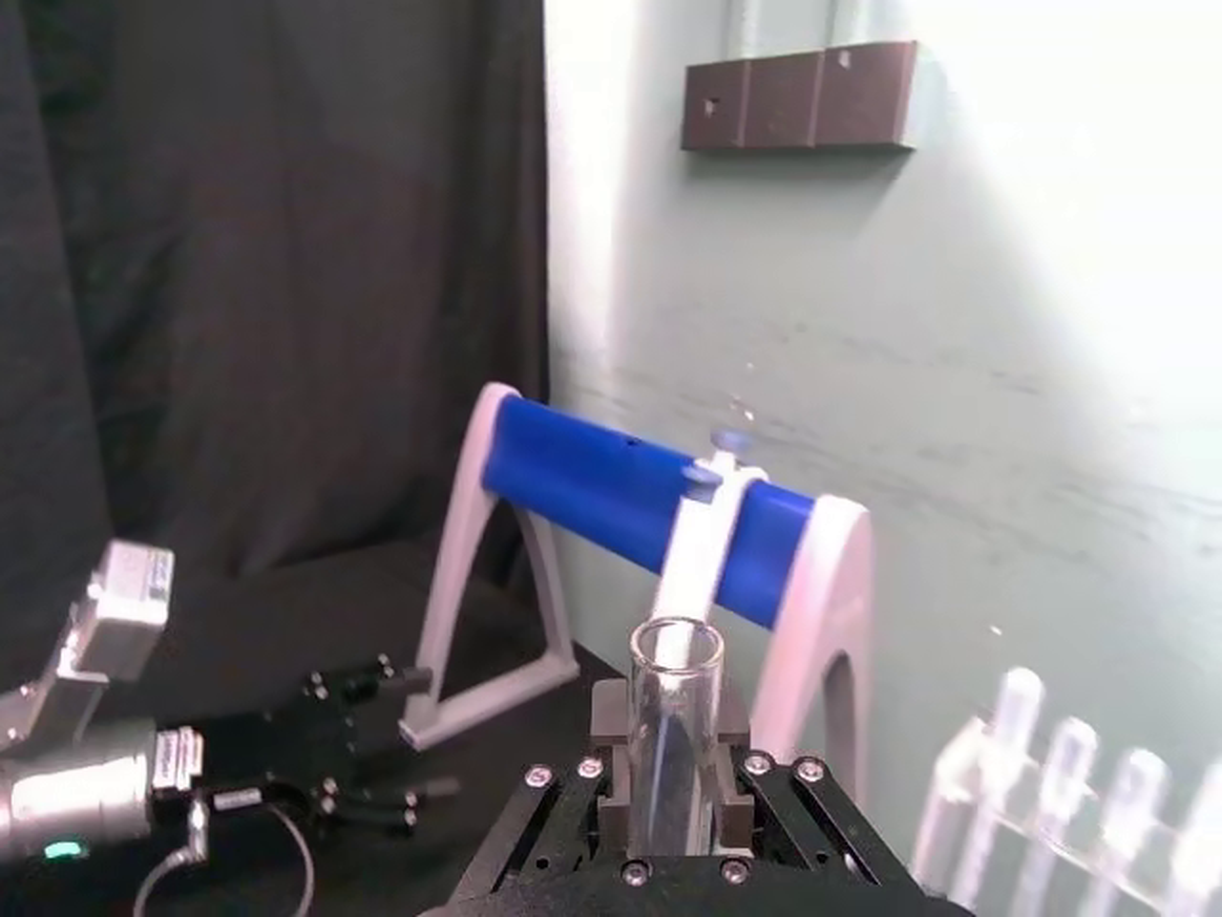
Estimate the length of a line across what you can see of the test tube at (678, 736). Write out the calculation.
True size: about 1.6 cm
Endpoints: (629, 735), (716, 737)
Apparent size = sqrt((716 - 629)^2 + (737 - 735)^2) = 87 px
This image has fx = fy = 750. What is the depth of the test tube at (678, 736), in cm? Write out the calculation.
Distance from the camera = focal length * true size / apparent size = 750 * 1.6 / 87 = 13.8 cm
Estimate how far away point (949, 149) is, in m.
0.661
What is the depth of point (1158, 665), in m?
0.628
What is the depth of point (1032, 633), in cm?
70.0
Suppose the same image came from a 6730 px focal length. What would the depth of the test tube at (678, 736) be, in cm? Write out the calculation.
Distance from the camera = focal length * true size / apparent size = 6730 * 1.6 / 87 = 123.8 cm
